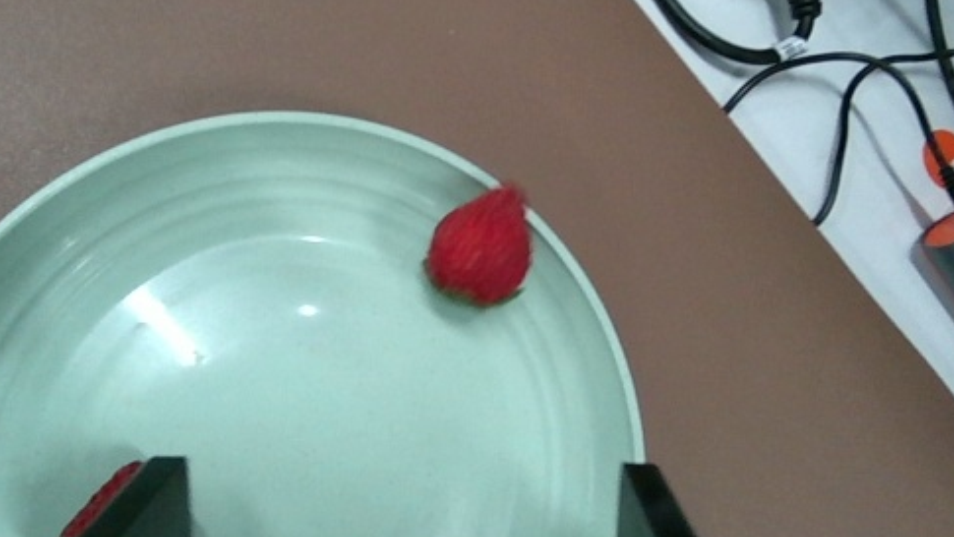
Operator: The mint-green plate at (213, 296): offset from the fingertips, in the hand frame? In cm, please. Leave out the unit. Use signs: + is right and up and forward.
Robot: -5.8, 3.6, 5.7
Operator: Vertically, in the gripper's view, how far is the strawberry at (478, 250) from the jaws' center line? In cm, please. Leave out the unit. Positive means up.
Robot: 4.9
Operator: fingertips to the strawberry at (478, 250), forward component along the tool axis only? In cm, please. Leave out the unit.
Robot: 6.1
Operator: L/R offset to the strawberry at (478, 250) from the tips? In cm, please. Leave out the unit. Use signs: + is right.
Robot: 1.8
